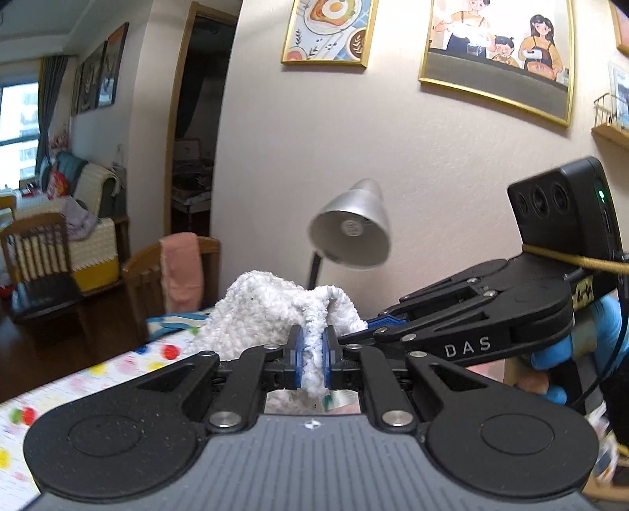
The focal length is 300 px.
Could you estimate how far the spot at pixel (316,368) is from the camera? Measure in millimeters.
About 129 mm from the camera.

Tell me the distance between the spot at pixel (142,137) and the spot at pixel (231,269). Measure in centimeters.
Just about 118.2 cm.

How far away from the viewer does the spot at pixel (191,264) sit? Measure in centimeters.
Roughly 103.7 cm from the viewpoint.

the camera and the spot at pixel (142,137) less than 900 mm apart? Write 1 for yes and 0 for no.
0

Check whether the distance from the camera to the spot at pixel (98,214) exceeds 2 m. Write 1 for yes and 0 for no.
0

